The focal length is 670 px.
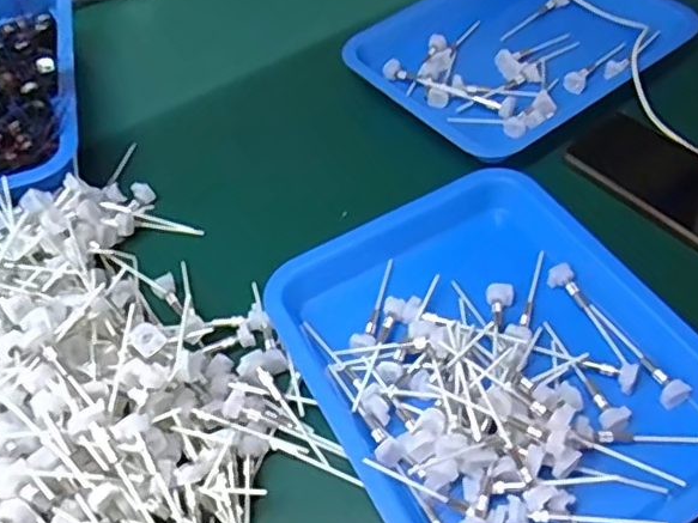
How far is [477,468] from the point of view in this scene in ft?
1.26

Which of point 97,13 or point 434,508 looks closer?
point 434,508

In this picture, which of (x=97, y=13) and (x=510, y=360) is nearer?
(x=510, y=360)

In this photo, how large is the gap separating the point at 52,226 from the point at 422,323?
27.8 centimetres

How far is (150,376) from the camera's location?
15.59 inches

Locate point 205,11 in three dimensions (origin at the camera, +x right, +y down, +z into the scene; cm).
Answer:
(-16.9, -29.7, 83.0)

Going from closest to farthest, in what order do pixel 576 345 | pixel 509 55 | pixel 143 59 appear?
pixel 576 345
pixel 509 55
pixel 143 59

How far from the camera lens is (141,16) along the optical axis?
0.82 metres

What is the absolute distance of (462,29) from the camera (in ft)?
2.24

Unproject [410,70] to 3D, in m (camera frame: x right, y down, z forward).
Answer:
(0.059, -0.182, 0.647)

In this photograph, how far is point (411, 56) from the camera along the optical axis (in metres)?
0.66

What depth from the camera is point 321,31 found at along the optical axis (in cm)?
79.1

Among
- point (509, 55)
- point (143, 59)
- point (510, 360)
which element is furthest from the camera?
point (143, 59)

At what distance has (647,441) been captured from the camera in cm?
38.9

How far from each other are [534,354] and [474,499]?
11.4cm

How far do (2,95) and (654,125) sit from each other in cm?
57.2

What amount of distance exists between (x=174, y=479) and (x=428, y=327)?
18.0cm

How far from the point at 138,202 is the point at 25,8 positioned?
0.29 m

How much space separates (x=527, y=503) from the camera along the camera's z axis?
1.189ft

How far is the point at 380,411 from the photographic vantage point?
1.354 ft

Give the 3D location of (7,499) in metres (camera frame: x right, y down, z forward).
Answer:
(-0.185, 0.130, 0.377)

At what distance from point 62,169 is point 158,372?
0.24 metres
